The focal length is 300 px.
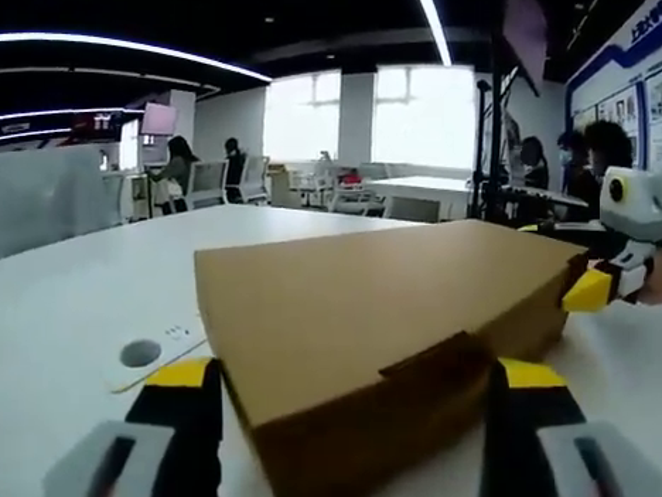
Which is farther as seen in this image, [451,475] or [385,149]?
[385,149]

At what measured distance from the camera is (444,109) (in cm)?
412.7

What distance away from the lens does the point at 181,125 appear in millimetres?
5316

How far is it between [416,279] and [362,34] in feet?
14.656

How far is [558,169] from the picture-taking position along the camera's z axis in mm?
3524

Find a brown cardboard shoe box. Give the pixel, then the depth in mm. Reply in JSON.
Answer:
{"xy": [371, 288], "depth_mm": 141}

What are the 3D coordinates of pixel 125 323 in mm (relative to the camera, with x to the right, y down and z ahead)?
(-212, 79, 246)

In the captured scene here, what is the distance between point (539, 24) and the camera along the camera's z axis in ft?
2.219

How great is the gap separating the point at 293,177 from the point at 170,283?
4399 mm

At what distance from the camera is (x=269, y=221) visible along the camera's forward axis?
0.733 m

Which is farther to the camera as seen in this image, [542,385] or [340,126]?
[340,126]

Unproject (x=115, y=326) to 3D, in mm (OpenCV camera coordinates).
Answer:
(-221, 81, 238)

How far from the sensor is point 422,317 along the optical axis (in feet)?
0.375

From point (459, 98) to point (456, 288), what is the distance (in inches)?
194.37

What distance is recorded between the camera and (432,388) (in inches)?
4.04

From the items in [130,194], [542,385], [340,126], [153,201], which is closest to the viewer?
[542,385]

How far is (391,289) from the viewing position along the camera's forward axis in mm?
140

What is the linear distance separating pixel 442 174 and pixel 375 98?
169.9cm

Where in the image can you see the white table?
(31, 316)
